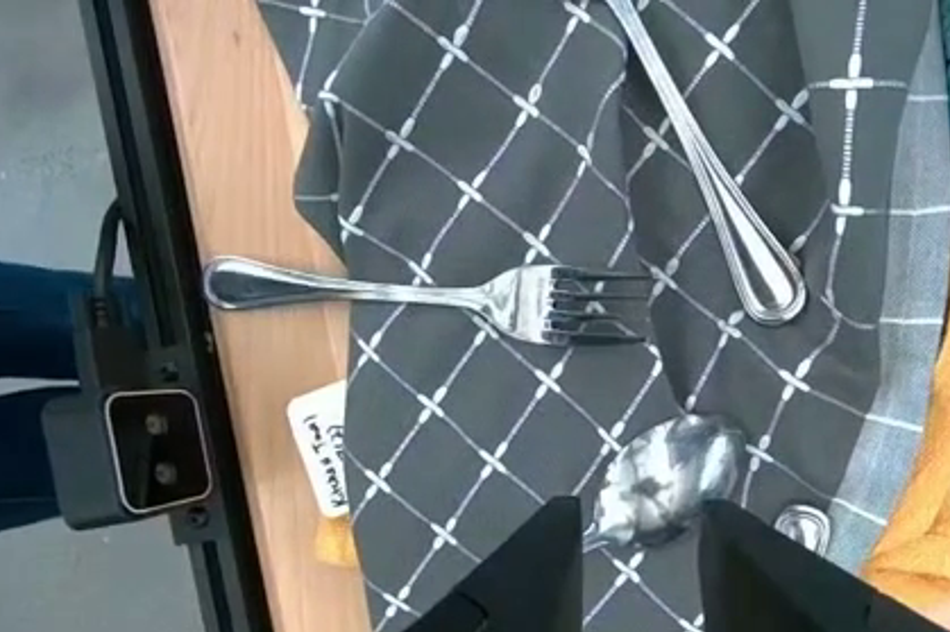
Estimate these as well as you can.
Which side of the fork at <422, 291> would I tap, left or right as seen in the image, to move it farther from the spoon handle at <706, 159>?
Right

Would a leftward sideways sweep of the gripper, in the camera's view, be the direction that could clip the fork at <422, 291>?
Yes

